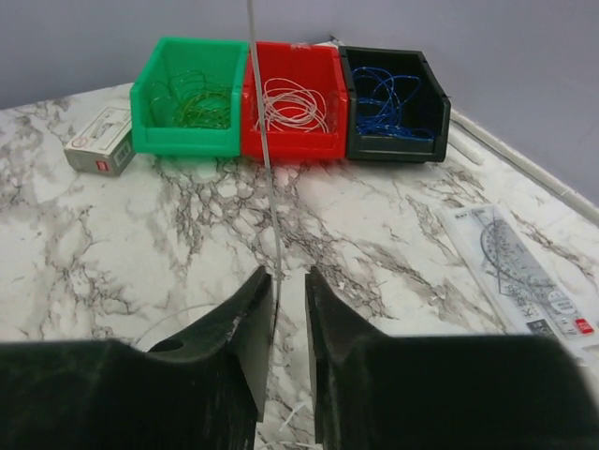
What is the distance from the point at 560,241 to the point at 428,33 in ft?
1.212

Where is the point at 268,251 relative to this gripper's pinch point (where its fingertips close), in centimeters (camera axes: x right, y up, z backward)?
(-2.8, -0.4, -21.8)

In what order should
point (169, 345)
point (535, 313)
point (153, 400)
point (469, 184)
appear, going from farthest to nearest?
point (469, 184) > point (535, 313) > point (169, 345) > point (153, 400)

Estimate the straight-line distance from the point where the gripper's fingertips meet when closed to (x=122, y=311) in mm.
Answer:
229

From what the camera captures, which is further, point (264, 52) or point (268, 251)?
point (264, 52)

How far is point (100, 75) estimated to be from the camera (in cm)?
58.2

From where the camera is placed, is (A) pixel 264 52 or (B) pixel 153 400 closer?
(B) pixel 153 400

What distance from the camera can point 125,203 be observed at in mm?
397

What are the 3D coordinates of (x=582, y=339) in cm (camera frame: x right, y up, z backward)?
(24.6, -9.8, -31.9)

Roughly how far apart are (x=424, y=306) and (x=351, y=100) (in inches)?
9.34

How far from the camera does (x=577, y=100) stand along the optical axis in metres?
0.426

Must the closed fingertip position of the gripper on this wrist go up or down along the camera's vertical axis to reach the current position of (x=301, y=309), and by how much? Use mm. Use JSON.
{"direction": "down", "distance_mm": 53}

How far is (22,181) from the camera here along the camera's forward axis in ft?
1.348

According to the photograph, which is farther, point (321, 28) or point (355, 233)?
point (321, 28)

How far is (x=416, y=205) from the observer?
1.388ft

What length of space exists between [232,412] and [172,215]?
352mm

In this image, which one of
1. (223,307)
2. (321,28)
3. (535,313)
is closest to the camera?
(223,307)

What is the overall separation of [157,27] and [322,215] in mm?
436

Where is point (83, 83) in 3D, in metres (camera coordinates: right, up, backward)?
(-0.347, 0.228, -0.576)

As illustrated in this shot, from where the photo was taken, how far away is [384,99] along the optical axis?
1.775 feet

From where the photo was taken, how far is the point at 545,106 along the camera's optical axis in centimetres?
45.9

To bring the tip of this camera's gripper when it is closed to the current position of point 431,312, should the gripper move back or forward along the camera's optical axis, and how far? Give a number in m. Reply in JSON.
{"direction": "forward", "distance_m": 0.183}

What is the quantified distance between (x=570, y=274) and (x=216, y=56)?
501 mm

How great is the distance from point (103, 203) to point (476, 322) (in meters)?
0.395

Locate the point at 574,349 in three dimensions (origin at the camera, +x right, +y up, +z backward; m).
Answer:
(0.234, -0.104, -0.312)

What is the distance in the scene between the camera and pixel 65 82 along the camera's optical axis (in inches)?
22.12

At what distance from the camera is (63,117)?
0.496m
